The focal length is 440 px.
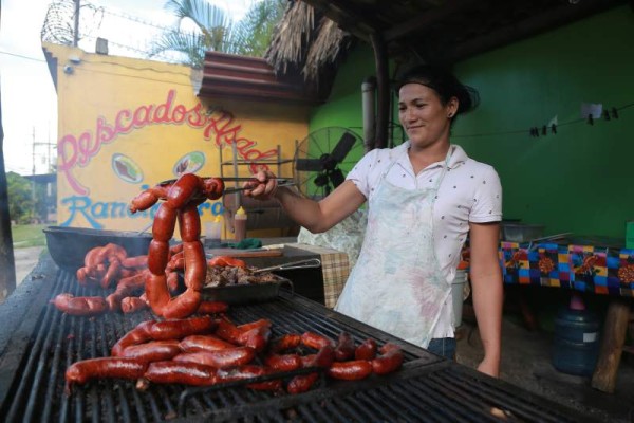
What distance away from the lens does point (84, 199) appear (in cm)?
960

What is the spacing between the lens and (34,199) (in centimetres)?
2314

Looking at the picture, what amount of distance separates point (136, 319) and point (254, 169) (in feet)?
28.9

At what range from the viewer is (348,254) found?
4.81 metres

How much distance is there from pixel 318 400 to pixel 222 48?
16020 millimetres

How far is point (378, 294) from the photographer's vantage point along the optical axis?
2488 millimetres

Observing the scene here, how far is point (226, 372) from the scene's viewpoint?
4.96 feet

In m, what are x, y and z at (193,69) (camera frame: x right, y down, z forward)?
(-2.98, -3.44, 10.58)

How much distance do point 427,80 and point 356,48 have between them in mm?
7296

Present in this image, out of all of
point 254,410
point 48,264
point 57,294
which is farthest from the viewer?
point 48,264

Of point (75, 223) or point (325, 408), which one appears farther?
point (75, 223)

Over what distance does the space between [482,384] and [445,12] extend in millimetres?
4892

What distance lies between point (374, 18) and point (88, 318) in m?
5.36

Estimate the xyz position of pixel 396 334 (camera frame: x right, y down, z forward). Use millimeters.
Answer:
(447, 690, 2445)

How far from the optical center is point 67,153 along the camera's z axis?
9.39 metres

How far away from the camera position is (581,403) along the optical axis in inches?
170

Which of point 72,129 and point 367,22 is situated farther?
point 72,129

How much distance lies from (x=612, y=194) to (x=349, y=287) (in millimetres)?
4179

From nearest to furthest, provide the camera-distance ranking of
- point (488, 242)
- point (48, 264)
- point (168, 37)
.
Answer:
point (488, 242) → point (48, 264) → point (168, 37)

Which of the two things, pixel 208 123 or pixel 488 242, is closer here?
pixel 488 242

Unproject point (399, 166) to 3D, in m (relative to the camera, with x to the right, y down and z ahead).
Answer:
(0.50, -0.27, 2.63)

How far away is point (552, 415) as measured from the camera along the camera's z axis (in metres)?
1.33

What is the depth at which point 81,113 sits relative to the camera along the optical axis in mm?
9492
